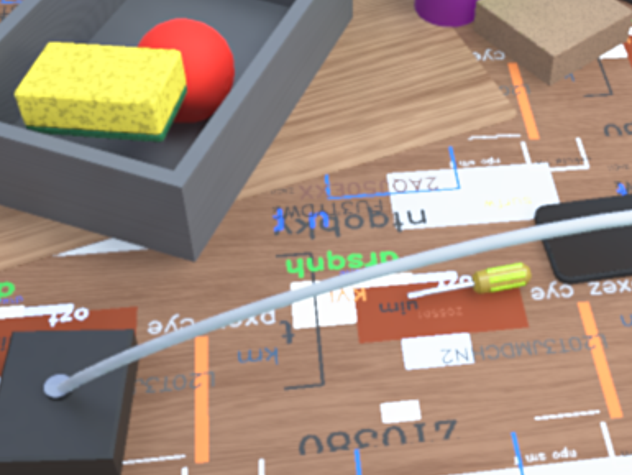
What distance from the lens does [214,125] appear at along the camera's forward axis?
765mm

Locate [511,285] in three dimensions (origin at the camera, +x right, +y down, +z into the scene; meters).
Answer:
(0.134, 0.033, 0.748)

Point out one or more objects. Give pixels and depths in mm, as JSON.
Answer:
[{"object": "sponge", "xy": [102, 92], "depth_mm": 764}, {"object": "box", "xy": [552, 22], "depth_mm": 903}]

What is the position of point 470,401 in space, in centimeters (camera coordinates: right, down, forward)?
(9.8, 10.5, 69.8)

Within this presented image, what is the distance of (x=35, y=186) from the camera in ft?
2.597

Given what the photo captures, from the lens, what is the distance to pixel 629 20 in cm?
91.5

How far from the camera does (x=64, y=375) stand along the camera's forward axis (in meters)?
0.683

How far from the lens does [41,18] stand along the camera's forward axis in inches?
34.33

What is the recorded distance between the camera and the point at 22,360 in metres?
0.698

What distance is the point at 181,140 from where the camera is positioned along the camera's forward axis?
86.1 cm

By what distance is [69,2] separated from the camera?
90.1cm
